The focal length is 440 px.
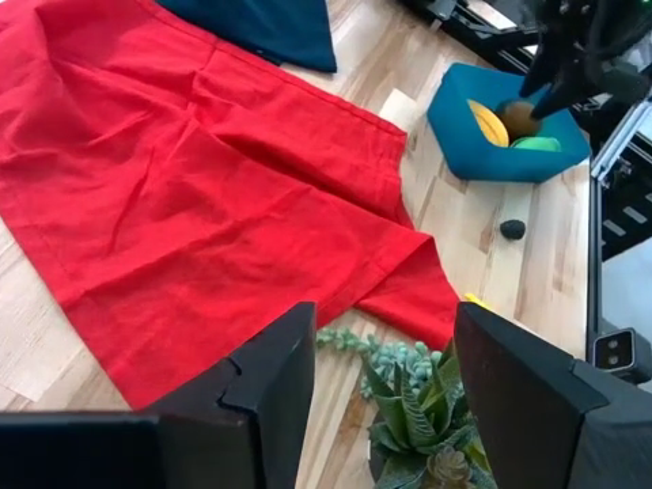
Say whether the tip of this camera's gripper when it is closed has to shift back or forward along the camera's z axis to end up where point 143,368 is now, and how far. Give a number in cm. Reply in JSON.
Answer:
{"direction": "forward", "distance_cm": 18.3}

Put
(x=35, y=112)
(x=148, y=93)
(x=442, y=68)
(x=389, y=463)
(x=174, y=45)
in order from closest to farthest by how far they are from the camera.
(x=389, y=463) < (x=35, y=112) < (x=148, y=93) < (x=174, y=45) < (x=442, y=68)

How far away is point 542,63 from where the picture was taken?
46.2 centimetres

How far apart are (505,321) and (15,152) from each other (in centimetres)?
35.5

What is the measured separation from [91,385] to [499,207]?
442mm

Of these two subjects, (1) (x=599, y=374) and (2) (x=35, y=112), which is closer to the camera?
(1) (x=599, y=374)

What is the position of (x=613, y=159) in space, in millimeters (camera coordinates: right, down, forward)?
(432, -128, 633)

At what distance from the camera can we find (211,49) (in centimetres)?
45.7

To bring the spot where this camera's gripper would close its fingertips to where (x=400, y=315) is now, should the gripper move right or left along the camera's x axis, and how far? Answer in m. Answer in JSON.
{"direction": "right", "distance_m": 0.047}

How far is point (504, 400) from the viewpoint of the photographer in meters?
0.08

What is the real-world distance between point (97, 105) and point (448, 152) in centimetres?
35.8

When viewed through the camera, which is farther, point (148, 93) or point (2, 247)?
point (148, 93)

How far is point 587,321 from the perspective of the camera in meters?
0.47

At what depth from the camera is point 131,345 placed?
0.30 metres

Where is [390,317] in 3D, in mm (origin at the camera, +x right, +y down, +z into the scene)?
(56, 62, 374)

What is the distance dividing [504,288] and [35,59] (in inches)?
17.94

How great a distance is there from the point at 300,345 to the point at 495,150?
43.3cm

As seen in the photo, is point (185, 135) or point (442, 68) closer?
point (185, 135)

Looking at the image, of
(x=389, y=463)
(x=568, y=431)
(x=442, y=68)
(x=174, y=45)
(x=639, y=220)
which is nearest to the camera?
(x=568, y=431)

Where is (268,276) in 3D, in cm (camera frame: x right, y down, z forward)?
(-4.5, 2.6, 35.4)

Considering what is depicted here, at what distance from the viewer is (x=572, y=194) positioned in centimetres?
58.7

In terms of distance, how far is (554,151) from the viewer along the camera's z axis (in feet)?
1.63

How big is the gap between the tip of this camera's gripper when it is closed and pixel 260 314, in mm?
240

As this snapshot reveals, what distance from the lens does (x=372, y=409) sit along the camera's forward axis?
335 mm

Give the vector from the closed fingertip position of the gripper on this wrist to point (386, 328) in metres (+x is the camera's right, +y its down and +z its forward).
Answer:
(0.035, 0.052, 0.267)

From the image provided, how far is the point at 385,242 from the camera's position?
40.9cm

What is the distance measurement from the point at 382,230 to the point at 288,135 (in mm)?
128
